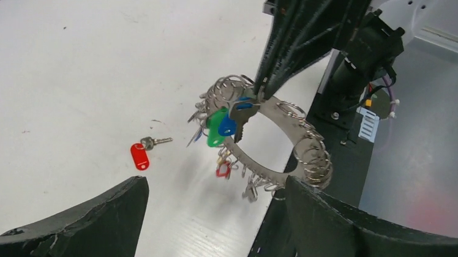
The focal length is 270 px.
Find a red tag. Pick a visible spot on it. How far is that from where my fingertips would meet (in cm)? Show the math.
Where the fingertips would meet: pixel (215, 181), depth ≈ 14.9 cm
Red tag: pixel (141, 160), depth ≈ 42.9 cm
Ahead = object depth - fingertip depth = 42.9 - 14.9 = 28.0 cm
Right of the fingertips ≈ -12.2 cm
Down from the fingertips ≈ -0.1 cm
Distance = √(ahead² + right² + down²) = √(28.0² + (-12.2)² + (-0.1)²) = 30.5 cm
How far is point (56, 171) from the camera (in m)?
0.412
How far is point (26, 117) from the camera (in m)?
0.450
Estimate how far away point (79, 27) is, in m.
0.553
